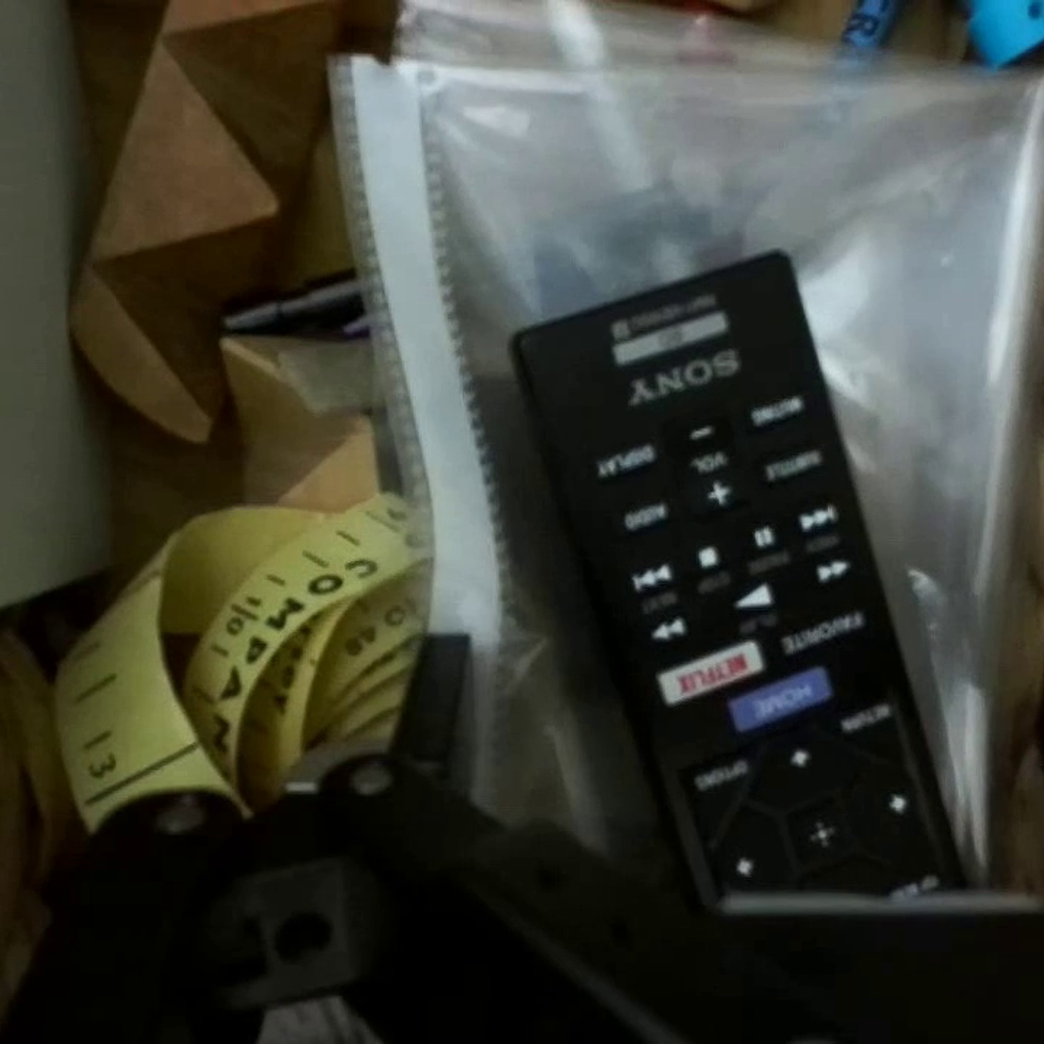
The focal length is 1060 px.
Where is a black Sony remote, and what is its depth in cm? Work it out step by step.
Location: (738, 580)
Opposite edges: (607, 646), (876, 568)
Size in the image = √((876 − 607)² + (646 − 568)²) = 280 px
Physical size ≈ 4.2 cm
Distance = focal length × physical size / size in the image = 1060 × 4.2 / 280 = 15.9 cm
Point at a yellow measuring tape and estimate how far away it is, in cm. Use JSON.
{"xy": [129, 711], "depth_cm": 13.5}
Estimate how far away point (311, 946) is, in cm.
11.5
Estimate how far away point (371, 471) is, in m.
0.166
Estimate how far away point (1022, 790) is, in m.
0.180
